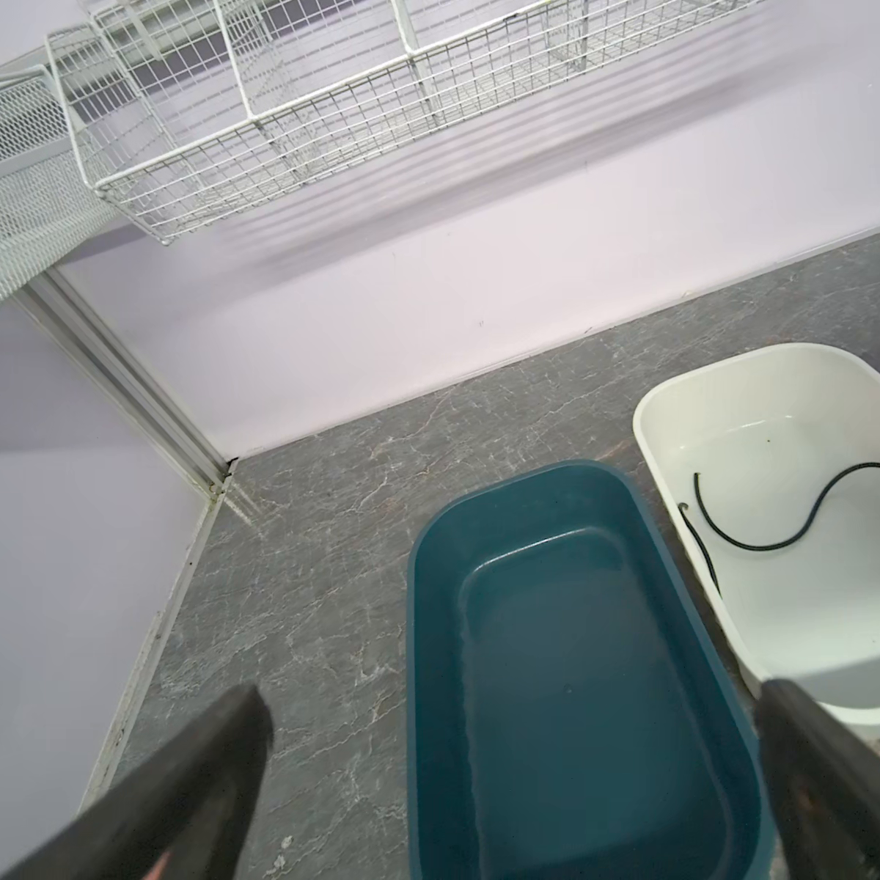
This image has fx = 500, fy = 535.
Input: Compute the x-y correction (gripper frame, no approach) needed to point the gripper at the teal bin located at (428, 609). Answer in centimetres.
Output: 4.6 centimetres to the left / 16.3 centimetres down
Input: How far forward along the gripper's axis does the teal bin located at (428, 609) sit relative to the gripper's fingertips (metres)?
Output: ~0.190 metres
